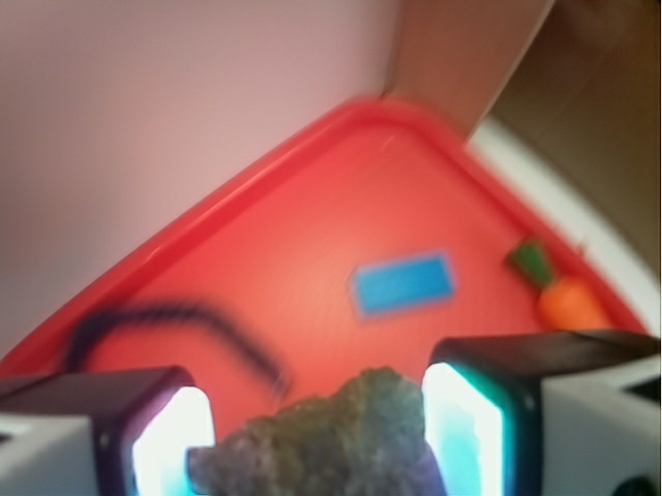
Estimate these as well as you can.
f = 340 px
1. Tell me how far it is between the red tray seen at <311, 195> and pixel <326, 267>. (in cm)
5.8
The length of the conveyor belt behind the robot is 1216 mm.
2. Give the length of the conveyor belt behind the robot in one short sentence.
The conveyor belt is 1216 mm long.
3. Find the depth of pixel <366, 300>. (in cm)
23.5
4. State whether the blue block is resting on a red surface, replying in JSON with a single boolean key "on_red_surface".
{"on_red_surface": true}
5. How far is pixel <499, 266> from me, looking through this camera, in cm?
23.6
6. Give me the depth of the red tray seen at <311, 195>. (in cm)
26.4
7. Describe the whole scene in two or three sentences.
A red tray with raised edges holds a small blue block, an orange carrot-like object with a green top, and a dark curved strip. In the foreground, a lumpy brownish-green object sits between two dark gripper fingers with brightly lit inner faces. A pale surface lies to the upper left, and brown surfaces are at the upper right.
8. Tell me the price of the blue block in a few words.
Can't tell from the photo.
